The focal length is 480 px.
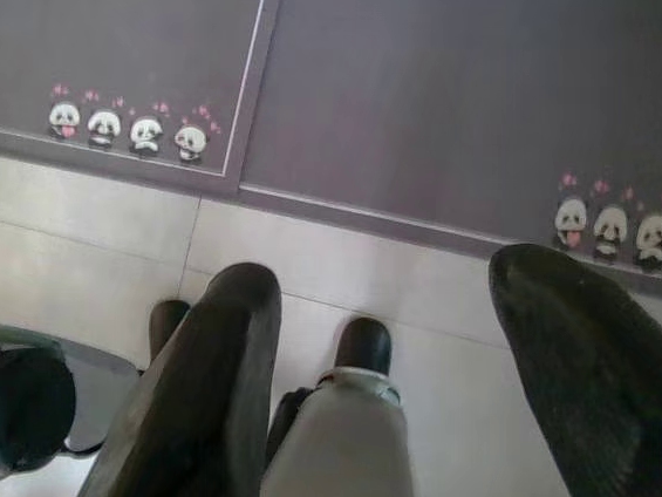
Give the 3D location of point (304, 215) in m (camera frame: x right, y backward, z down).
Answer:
(-0.036, -0.620, -0.045)

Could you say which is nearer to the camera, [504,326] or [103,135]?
[504,326]

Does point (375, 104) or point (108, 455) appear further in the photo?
point (375, 104)

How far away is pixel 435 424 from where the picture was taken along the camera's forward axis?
60.6cm

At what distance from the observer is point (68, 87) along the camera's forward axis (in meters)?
0.660

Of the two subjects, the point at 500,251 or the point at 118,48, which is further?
the point at 118,48

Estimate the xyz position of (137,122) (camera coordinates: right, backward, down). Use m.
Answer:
(-0.266, -0.642, -0.174)

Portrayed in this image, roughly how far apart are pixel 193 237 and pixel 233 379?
0.604m

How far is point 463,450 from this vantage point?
0.601 m

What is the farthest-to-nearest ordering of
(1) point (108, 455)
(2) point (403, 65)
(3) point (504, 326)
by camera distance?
1. (2) point (403, 65)
2. (3) point (504, 326)
3. (1) point (108, 455)

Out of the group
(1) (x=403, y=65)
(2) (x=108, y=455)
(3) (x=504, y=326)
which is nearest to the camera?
(2) (x=108, y=455)

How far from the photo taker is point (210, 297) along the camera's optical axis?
0.260ft

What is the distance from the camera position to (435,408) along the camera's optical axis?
60.7cm

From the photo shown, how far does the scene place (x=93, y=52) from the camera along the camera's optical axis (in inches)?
25.78

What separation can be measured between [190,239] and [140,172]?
0.383 ft

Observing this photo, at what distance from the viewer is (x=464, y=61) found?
0.587 meters

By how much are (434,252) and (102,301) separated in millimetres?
461

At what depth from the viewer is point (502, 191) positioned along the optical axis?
0.588 meters

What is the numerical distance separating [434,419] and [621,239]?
1.072 ft

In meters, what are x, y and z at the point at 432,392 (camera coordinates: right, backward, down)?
(0.132, -0.608, 0.186)

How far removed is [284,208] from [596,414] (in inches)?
22.50

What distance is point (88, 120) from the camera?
654 mm
